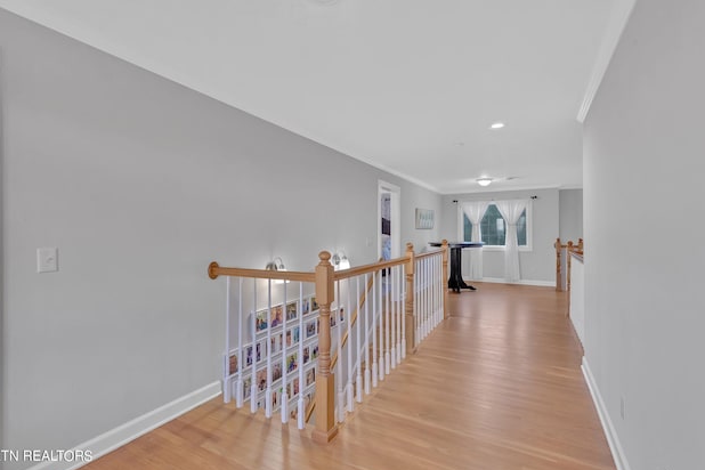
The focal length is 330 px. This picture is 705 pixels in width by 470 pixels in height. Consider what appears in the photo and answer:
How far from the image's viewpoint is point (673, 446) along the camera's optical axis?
3.53ft

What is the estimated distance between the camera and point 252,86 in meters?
2.46

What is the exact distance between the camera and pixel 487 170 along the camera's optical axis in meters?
5.59

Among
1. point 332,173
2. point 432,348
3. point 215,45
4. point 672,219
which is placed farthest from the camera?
point 332,173

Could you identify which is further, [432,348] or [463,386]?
[432,348]

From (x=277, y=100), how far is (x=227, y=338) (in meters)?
1.92

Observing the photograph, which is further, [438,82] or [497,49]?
[438,82]

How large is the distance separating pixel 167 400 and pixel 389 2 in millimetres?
2637

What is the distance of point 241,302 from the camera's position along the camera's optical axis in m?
2.51

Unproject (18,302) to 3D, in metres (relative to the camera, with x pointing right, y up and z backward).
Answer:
(-1.56, -0.32, -1.58)

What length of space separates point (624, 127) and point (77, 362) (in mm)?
3008

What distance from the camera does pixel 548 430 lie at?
200cm

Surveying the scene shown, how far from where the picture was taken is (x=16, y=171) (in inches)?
62.1

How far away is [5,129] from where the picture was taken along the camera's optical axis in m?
1.54

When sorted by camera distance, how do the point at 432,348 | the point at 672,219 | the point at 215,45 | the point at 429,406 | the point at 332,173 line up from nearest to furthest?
the point at 672,219 < the point at 215,45 < the point at 429,406 < the point at 432,348 < the point at 332,173

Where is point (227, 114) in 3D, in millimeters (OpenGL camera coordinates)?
(-980, 946, -2636)

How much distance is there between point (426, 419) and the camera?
214 cm

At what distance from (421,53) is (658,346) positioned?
1.83 meters

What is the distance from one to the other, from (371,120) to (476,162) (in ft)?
8.03

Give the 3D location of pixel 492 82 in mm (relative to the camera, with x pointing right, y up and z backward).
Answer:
(993, 1082, -2370)

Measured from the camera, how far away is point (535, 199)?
7578mm

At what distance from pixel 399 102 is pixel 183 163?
1.71 m

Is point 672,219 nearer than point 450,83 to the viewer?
Yes
